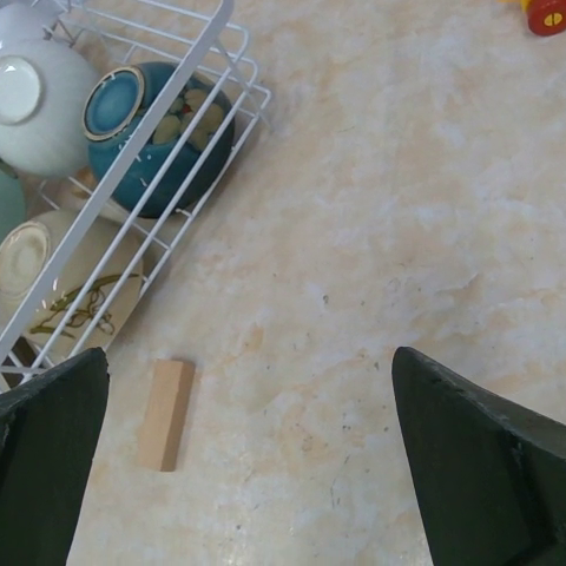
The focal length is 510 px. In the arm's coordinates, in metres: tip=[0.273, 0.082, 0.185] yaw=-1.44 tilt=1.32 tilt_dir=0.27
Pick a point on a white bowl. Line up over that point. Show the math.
White bowl: at (35, 83)
Spot straight below the gripper: (402, 432)
Gap right in the image ≈ -0.231 m
Gap up in the image ≈ 0.268 m
Image right, in the arm's axes = (cos(yaw), sin(yaw)) = (cos(-1.44), sin(-1.44)) = (0.130, -0.991)
Image up, in the arm's axes = (-sin(yaw), cos(yaw)) = (0.991, 0.130)
Move = gap right × image right + gap up × image up = -0.231 × (0.130, -0.991) + 0.268 × (0.991, 0.130) = (0.236, 0.264) m
Target = tip + move = (0.273, 0.082) + (0.236, 0.264) = (0.509, 0.346) m
Length of the move = √(0.236² + 0.264²) = 0.354 m
Lined up before the move (within 0.02 m)? 0.354 ≥ 0.02, so no
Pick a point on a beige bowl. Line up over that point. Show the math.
Beige bowl: at (28, 247)
Spot straight below the gripper: (402, 432)
Gap right in the image ≈ -0.229 m
Gap up in the image ≈ 0.131 m
Image right, in the arm's axes = (cos(yaw), sin(yaw)) = (cos(-1.44), sin(-1.44)) = (0.130, -0.991)
Image up, in the arm's axes = (-sin(yaw), cos(yaw)) = (0.991, 0.130)
Move = gap right × image right + gap up × image up = -0.229 × (0.130, -0.991) + 0.131 × (0.991, 0.130) = (0.100, 0.244) m
Target = tip + move = (0.273, 0.082) + (0.100, 0.244) = (0.373, 0.326) m
Length of the move = √(0.100² + 0.244²) = 0.264 m
Lined up before the move (within 0.02 m)? 0.264 ≥ 0.02, so no
